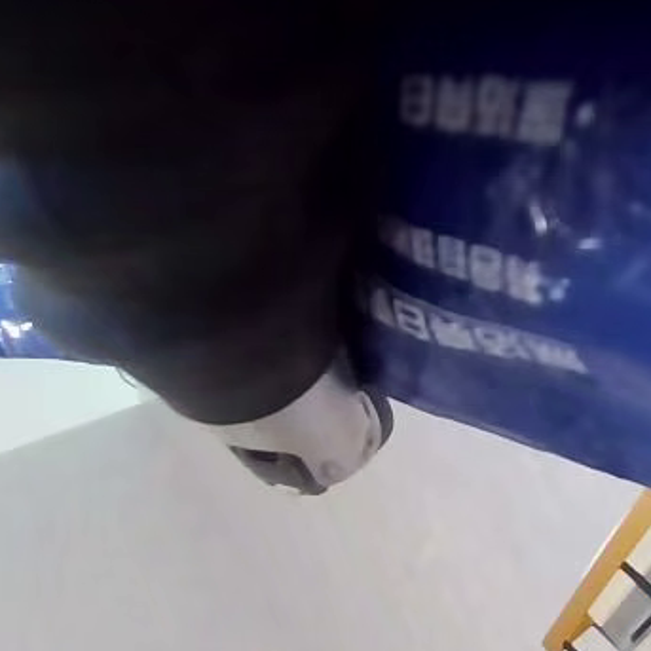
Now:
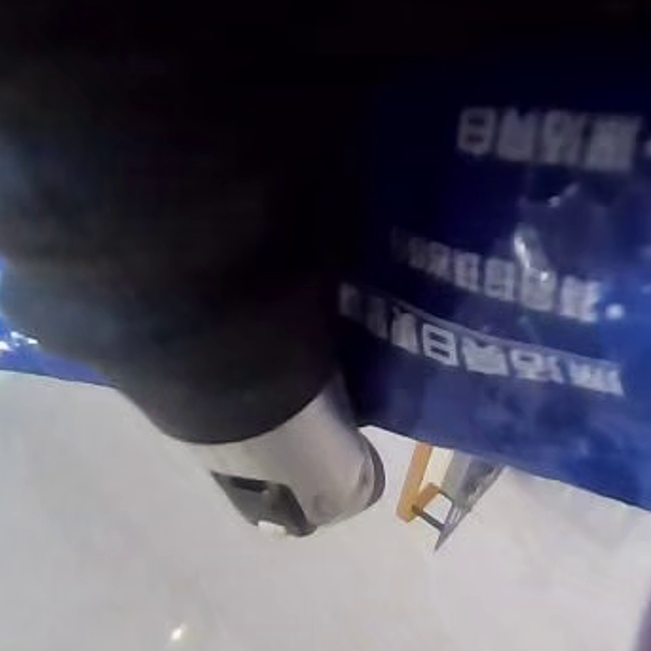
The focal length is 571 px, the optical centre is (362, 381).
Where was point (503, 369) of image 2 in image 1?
moved
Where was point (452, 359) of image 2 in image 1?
moved
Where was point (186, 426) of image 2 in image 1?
on the gripper
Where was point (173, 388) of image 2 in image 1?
on the gripper
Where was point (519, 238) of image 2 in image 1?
moved
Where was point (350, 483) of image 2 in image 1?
on the gripper
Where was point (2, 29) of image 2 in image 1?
on the gripper
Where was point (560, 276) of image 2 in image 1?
moved
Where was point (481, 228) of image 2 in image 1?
moved
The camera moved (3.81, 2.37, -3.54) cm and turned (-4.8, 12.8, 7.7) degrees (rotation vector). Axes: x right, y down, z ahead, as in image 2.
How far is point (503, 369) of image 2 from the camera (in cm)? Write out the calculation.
Same point in image 1: it moved, so can't triangulate
Depth by eye ≈ 7.4 cm
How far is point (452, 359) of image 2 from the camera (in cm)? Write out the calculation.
Same point in image 1: it moved, so can't triangulate
Depth by eye ≈ 7.7 cm
